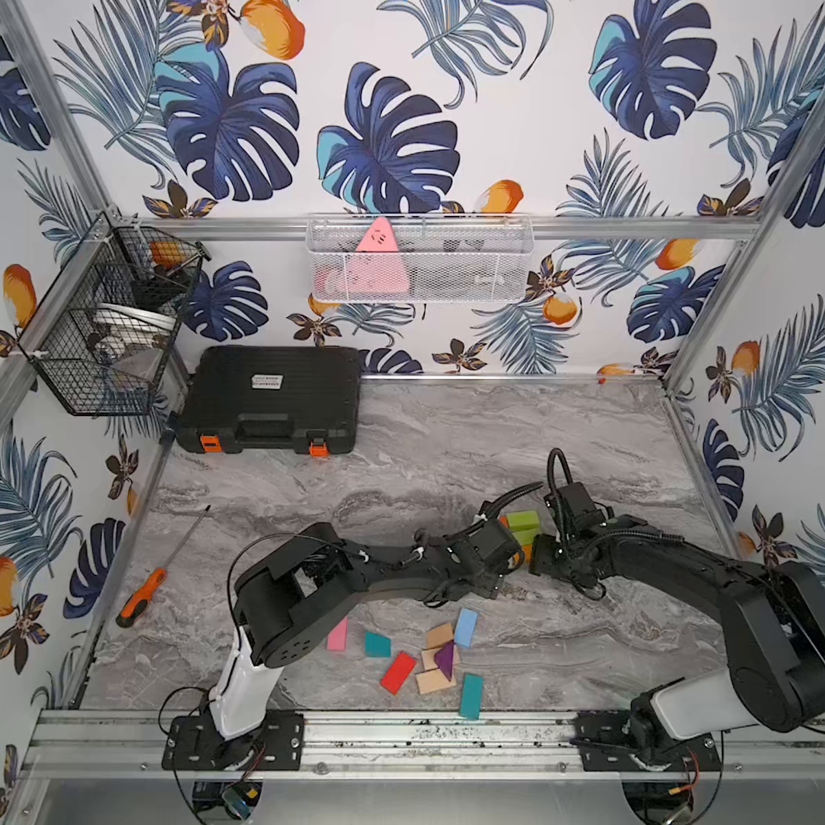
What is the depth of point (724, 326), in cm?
109.6
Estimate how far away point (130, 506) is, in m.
1.06
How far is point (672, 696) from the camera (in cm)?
62.5
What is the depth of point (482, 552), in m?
0.72
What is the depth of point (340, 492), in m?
1.04
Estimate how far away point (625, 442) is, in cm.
113.2
